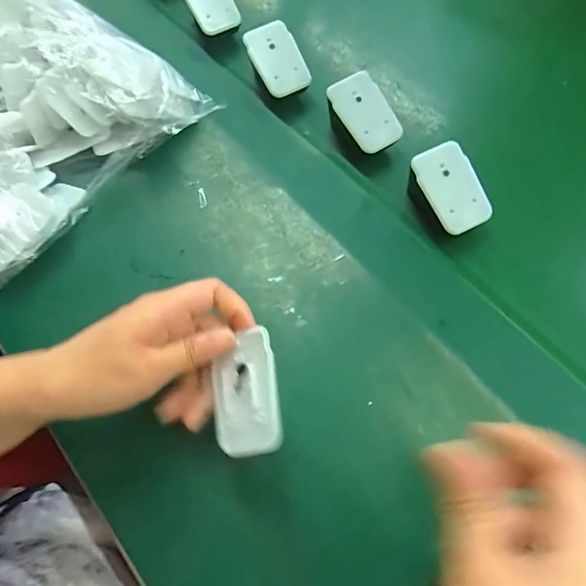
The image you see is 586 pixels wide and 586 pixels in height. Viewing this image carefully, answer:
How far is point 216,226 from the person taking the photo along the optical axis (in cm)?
36.0

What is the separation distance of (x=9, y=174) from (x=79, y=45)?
0.109m

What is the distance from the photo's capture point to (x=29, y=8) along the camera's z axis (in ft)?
1.126

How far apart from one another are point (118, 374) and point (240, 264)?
14.2cm

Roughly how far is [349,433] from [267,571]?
11.5cm

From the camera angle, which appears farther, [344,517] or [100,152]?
[100,152]

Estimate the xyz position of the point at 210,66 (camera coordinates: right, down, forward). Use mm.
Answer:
(-84, -229, 444)

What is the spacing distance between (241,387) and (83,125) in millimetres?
268

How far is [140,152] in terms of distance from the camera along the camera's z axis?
0.369 metres

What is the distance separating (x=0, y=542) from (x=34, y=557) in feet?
0.146

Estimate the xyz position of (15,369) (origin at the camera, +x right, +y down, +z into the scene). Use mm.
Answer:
(-150, 42, 238)

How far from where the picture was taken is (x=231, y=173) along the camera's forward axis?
380mm

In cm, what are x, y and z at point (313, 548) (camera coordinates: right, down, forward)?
(1.5, 18.9, 32.4)

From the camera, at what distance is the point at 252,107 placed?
0.407m

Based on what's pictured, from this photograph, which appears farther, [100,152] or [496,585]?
[100,152]

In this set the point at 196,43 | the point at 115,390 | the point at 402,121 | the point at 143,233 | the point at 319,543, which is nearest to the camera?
the point at 115,390

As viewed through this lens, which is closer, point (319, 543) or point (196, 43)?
point (319, 543)

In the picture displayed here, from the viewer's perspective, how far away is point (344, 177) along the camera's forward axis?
0.378m

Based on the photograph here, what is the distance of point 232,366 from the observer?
0.855 feet

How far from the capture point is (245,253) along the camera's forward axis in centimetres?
34.9

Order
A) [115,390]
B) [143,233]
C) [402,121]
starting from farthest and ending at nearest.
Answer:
1. [402,121]
2. [143,233]
3. [115,390]

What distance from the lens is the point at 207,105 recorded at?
0.392 m

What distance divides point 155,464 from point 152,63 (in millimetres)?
312
